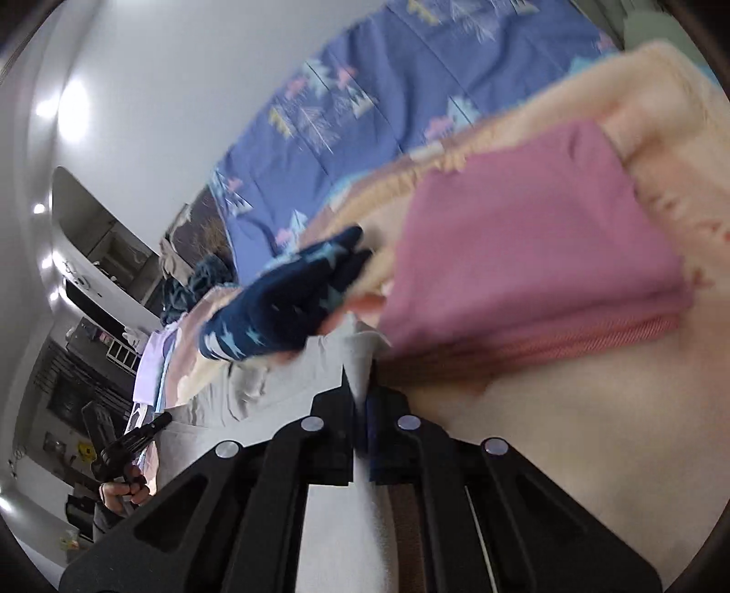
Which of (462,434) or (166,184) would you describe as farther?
(166,184)

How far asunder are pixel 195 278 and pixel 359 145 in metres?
0.89

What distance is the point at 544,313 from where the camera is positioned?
104 millimetres

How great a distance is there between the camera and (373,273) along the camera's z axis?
332 millimetres

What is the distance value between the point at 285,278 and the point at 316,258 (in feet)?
0.17

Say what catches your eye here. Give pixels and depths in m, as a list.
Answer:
- folded pink cloth [525, 237]: 0.134 m

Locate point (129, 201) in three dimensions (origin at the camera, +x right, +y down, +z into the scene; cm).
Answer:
(-147.7, -61.3, 126.2)

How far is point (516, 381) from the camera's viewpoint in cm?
12.2

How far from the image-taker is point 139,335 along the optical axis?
2.48 metres

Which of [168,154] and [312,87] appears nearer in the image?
[312,87]

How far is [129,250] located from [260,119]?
3.69 meters

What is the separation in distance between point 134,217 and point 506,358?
2.09 meters

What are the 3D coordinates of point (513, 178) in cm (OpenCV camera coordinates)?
(12.7, -9.9, 19.4)

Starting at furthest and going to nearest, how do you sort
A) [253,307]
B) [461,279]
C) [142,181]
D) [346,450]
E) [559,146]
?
[142,181]
[253,307]
[559,146]
[461,279]
[346,450]

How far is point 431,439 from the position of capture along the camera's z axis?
70mm

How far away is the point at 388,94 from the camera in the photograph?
2.028 feet

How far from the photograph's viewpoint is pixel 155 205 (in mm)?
1275

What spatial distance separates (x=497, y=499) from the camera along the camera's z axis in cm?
4.8
